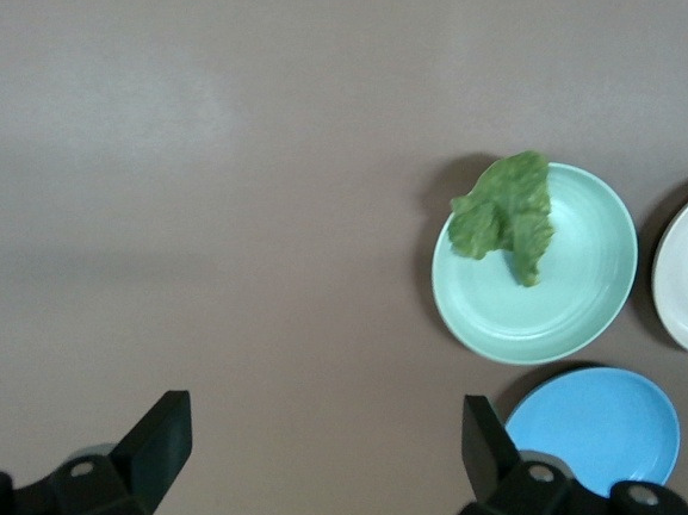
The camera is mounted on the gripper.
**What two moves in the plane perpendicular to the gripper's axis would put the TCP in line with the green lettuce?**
Needs 0.146 m right and 0.069 m up to point at the green lettuce.

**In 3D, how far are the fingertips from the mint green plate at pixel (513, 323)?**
0.345 m in a straight line.

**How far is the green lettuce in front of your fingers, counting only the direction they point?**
Roughly 0.268 m ahead of the tips.

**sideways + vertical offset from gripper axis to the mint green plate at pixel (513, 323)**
To center the mint green plate at pixel (513, 323) on the tool axis, the gripper moves 0.167 m right and 0.046 m down.

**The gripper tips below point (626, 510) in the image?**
No.

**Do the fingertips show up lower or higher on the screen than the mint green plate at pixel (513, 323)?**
In the image, the fingertips appear lower than the mint green plate at pixel (513, 323).

